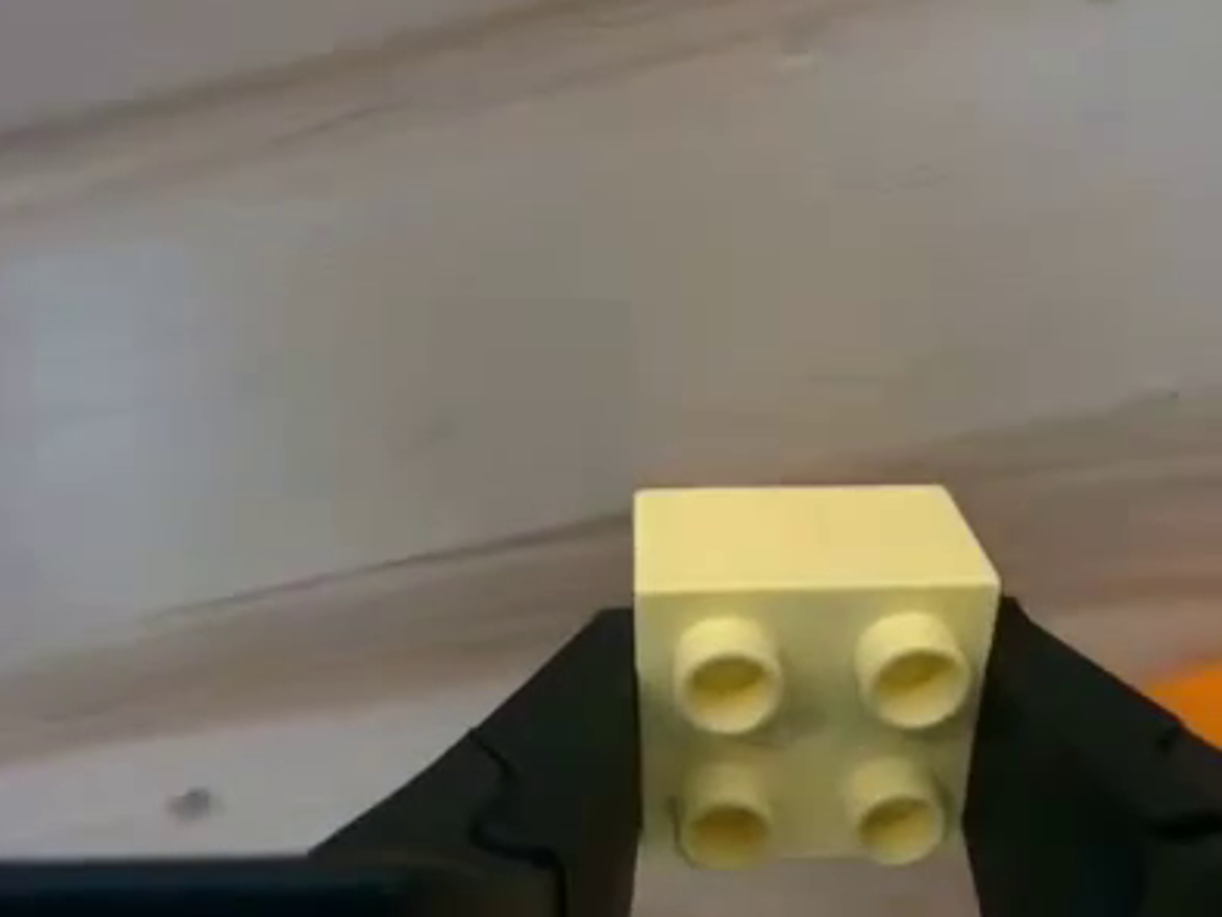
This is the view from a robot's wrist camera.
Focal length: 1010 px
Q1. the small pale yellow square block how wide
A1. 29 mm

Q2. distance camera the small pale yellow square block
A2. 85 mm

